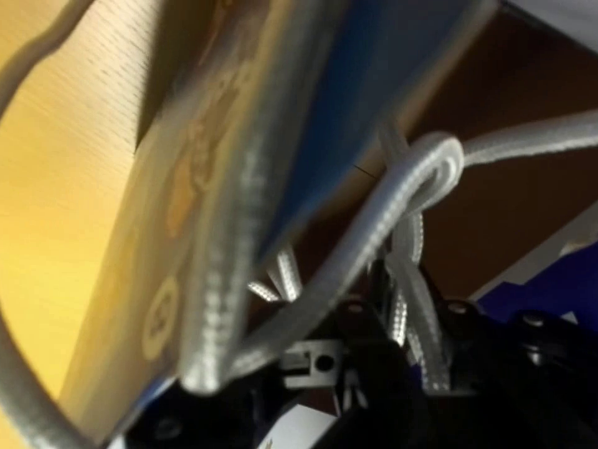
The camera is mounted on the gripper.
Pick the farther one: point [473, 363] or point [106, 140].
Point [106, 140].

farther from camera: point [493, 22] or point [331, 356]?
Point [493, 22].

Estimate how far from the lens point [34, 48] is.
254 millimeters.

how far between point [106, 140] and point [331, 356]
246 millimeters.

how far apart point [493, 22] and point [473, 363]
244 millimeters.

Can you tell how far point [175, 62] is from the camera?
271 millimeters.

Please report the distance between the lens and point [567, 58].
283 millimeters.

